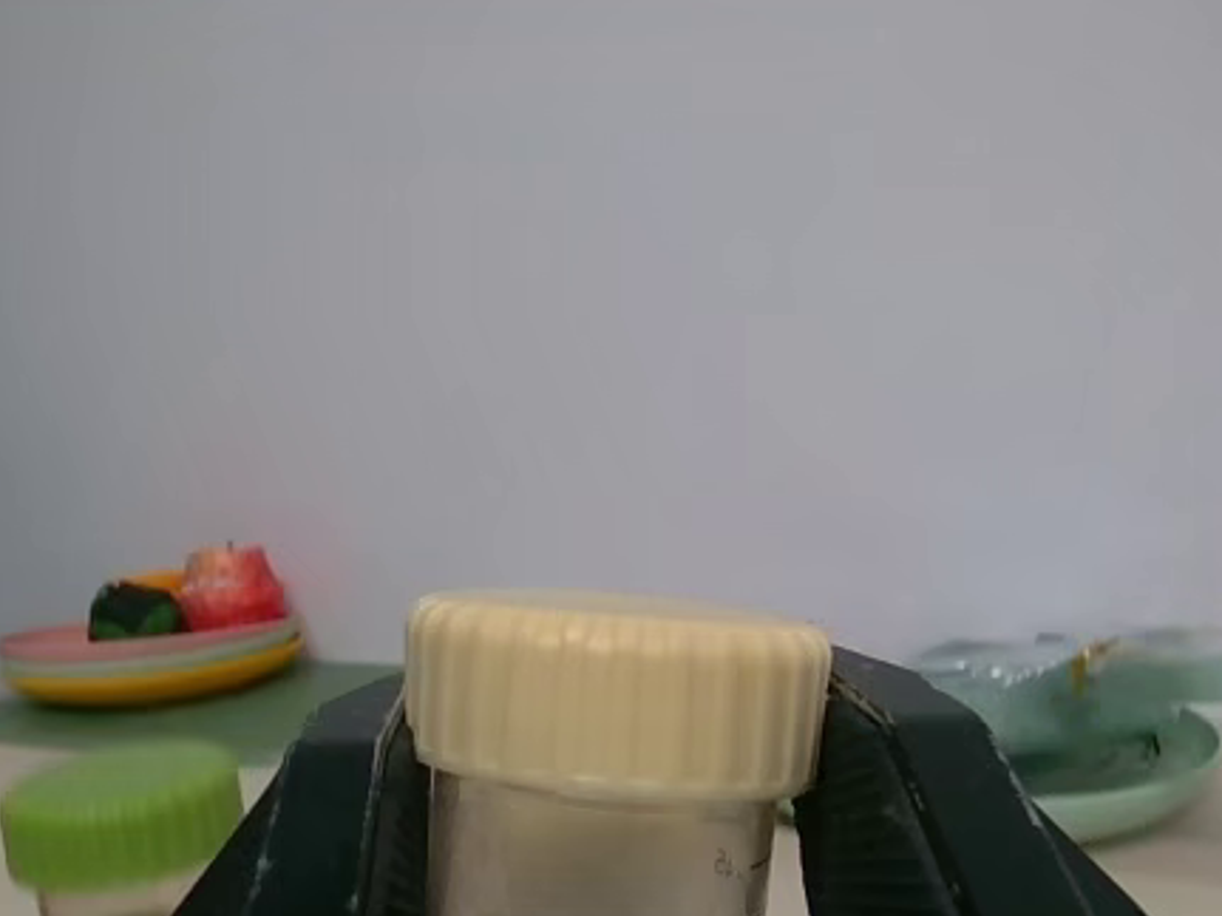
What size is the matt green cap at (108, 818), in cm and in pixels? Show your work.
Actual size ≈ 3.4 cm
Edge pixels: (5, 833), (238, 800)
Size in the image = √((238 − 5)² + (833 − 800)²) = 235 px
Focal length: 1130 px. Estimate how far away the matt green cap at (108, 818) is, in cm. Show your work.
Depth = focal length × actual size / size in the image = 1130 × 3.4 / 235 = 16.3 cm
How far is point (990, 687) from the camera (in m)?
0.434
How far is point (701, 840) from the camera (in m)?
0.080
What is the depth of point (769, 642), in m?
0.079
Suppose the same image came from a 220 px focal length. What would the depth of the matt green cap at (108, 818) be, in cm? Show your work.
Depth = focal length × actual size / size in the image = 220 × 3.4 / 235 = 3.2 cm
